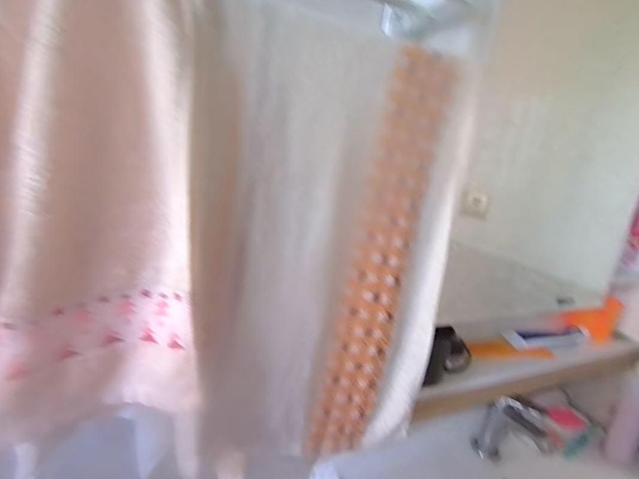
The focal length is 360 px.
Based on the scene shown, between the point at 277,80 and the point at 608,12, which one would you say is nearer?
the point at 277,80

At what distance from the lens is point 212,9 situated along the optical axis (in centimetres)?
24.1

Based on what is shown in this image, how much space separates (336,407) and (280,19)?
1.232 feet

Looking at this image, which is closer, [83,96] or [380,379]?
[83,96]

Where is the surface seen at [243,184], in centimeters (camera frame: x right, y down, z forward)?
(-6.2, -4.4, 28.7)

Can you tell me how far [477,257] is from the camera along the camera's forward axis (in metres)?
1.269

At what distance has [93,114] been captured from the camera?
0.227 meters

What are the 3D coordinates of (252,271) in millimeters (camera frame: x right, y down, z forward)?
(-60, 28, 315)

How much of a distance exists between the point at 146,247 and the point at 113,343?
3.30 inches

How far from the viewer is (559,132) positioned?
1.095m

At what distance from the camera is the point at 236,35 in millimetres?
255

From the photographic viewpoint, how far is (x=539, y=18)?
3.411ft

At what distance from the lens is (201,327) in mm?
311

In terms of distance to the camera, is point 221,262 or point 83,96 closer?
point 83,96

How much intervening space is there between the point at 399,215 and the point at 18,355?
32.8 centimetres

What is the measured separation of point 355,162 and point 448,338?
383 millimetres

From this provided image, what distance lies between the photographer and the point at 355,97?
1.027ft

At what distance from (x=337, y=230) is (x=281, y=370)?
148mm

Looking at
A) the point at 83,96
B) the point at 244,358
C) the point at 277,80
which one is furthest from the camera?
the point at 244,358

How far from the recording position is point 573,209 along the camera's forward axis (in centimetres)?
105.6

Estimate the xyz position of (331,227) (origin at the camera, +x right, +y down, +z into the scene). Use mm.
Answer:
(10, -11, 333)

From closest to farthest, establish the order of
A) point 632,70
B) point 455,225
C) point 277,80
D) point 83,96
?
point 83,96, point 277,80, point 632,70, point 455,225

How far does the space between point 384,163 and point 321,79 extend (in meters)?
0.096
